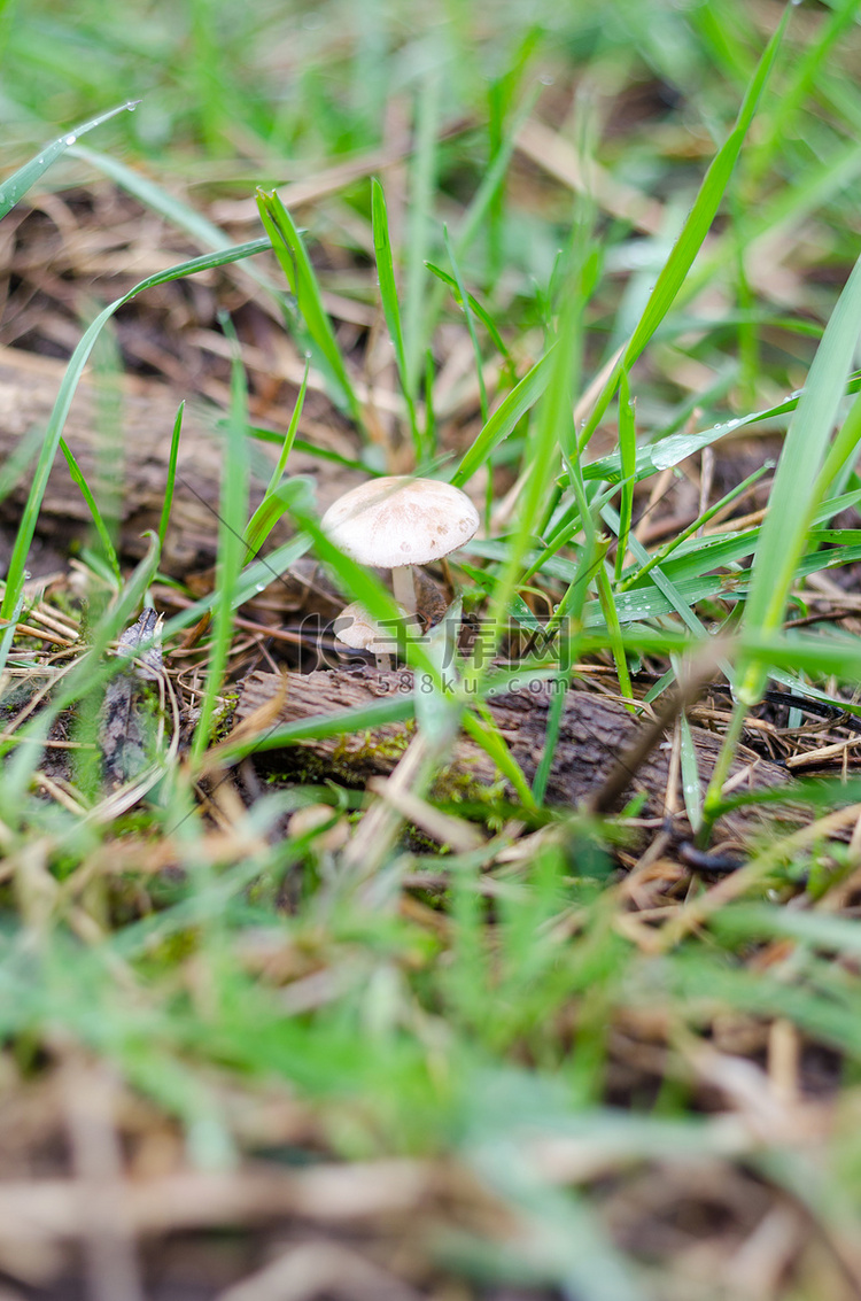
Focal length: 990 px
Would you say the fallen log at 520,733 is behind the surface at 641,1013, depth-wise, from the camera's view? yep
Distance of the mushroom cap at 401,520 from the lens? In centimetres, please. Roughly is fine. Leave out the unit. 15
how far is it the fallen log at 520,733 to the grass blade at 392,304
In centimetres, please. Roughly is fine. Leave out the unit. 7
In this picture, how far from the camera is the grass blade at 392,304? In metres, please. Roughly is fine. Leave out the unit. 0.16
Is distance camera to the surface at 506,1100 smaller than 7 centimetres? nope
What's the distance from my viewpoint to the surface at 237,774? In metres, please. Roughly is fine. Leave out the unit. 0.14
